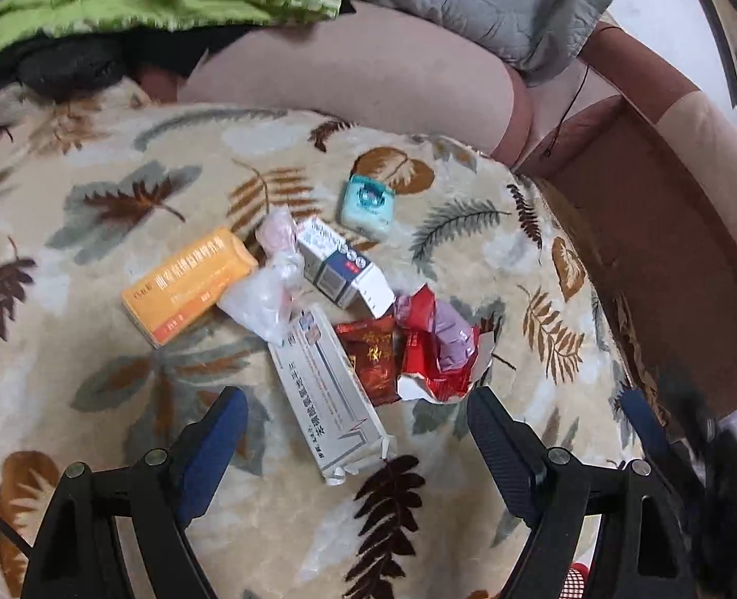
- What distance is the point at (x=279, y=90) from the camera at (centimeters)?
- 40.7 centimeters
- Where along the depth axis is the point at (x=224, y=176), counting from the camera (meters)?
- 0.298 meters
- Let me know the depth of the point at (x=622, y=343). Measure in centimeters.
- 45.4 centimeters
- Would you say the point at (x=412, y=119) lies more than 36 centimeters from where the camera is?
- yes
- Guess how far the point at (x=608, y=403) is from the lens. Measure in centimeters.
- 36.2 centimeters
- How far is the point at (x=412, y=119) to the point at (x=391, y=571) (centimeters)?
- 63.3 centimeters
